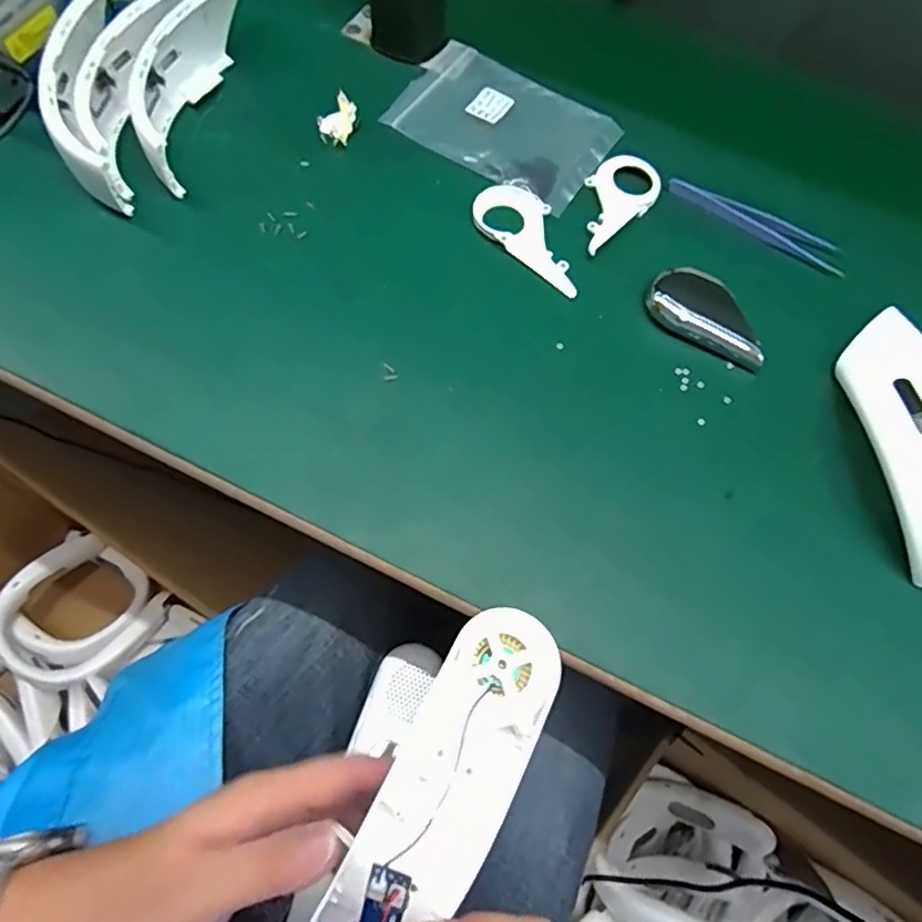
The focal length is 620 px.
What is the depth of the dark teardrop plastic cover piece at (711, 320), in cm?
38.9
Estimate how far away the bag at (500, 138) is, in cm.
44.7
